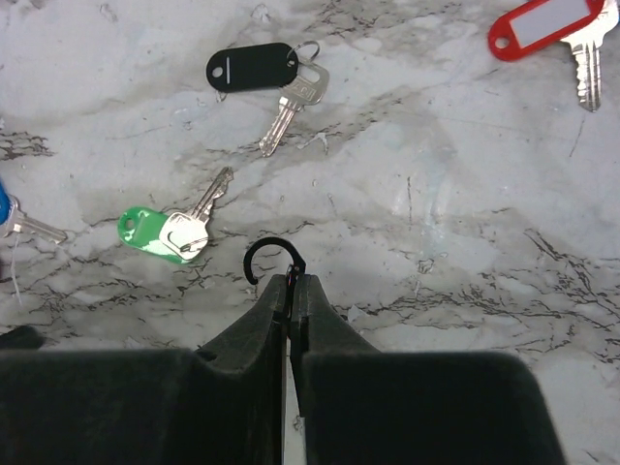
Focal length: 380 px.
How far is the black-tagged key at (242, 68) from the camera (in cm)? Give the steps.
Real size ≈ 4.9 cm
Edge pixels: (206, 73), (298, 62)
Size in the image = √((298 − 206)² + (73 − 62)²) = 93 px
Depth = focal length × real size / size in the image = 380 × 4.9 / 93 = 20.0 cm
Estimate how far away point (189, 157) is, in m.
0.20
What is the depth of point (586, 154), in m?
0.18
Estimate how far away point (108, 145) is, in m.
0.21
